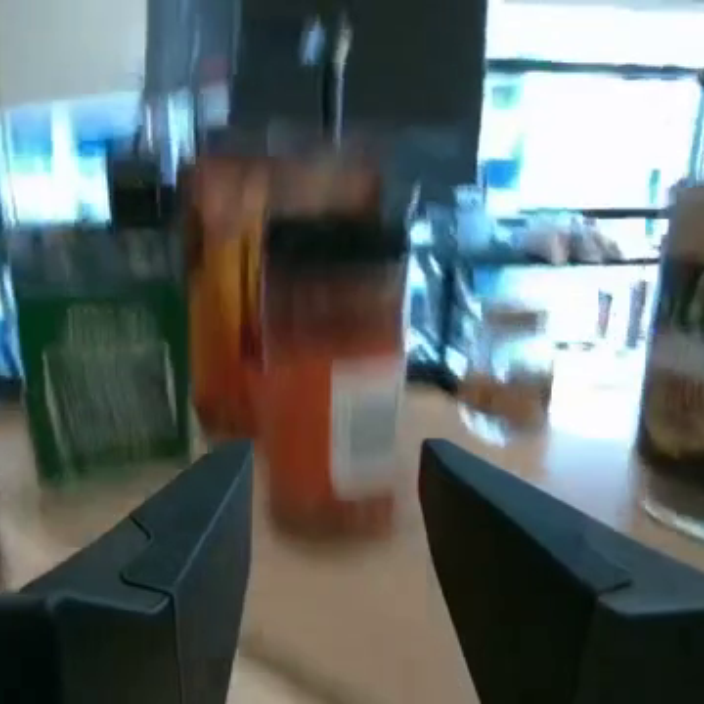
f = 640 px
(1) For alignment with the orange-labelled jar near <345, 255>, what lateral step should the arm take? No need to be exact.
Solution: Right by 17 millimetres.
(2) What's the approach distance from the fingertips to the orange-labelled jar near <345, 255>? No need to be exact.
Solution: About 181 millimetres.
